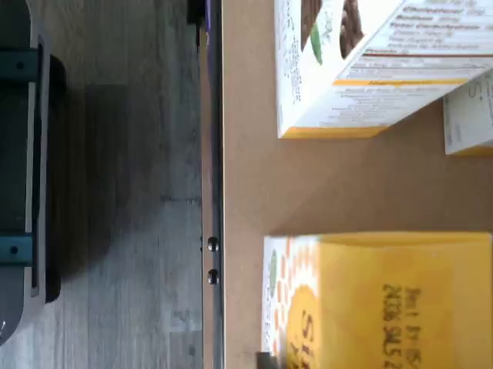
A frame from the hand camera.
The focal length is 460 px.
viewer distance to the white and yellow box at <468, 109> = 24 cm.
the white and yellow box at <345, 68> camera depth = 14 cm.
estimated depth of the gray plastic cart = 60 cm.
